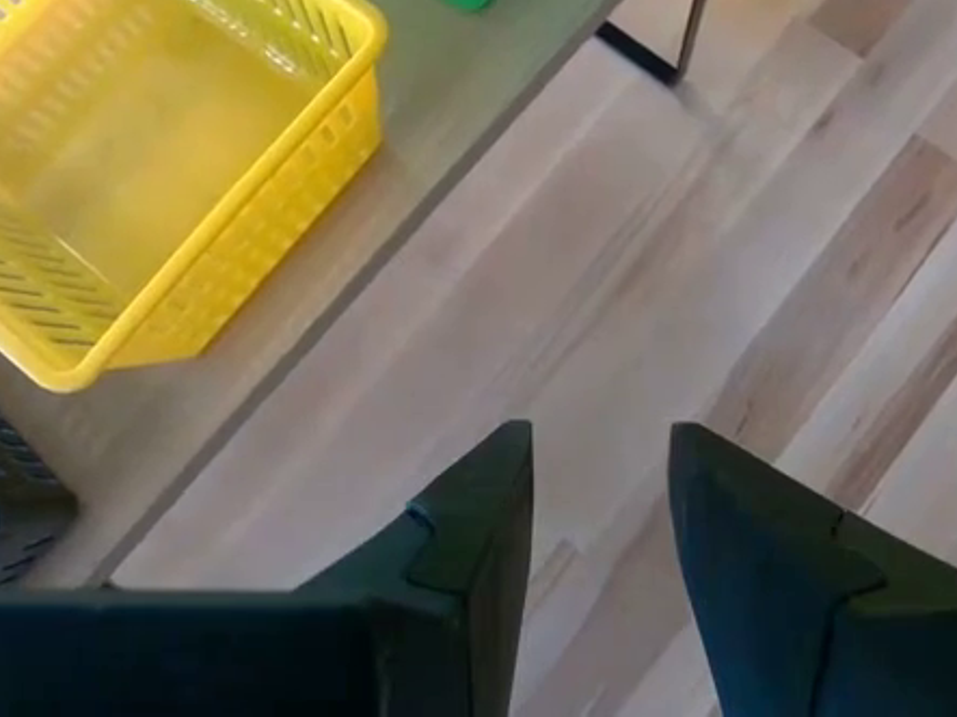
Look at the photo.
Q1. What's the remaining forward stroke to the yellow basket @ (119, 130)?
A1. 13.9 cm

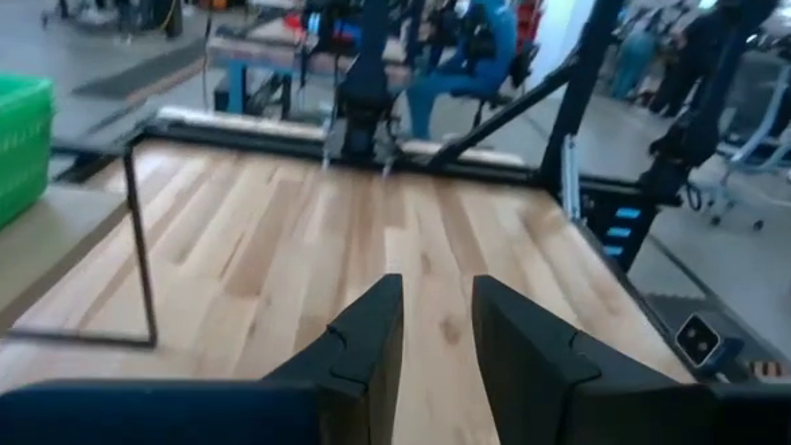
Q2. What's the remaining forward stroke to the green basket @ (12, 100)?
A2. 13.6 cm

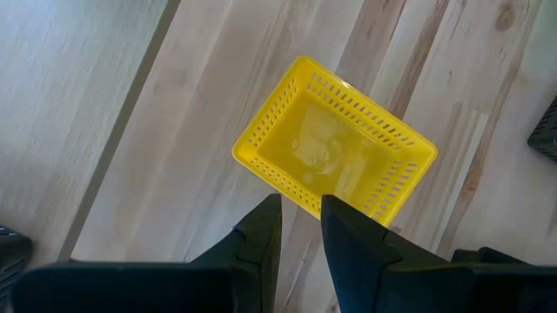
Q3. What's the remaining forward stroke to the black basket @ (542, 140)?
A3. 17.7 cm

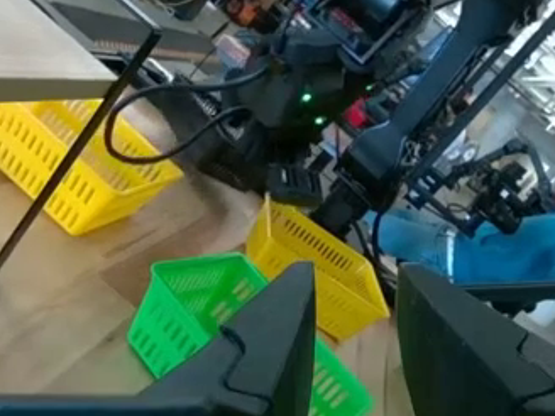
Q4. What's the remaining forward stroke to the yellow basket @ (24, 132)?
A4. 28.5 cm

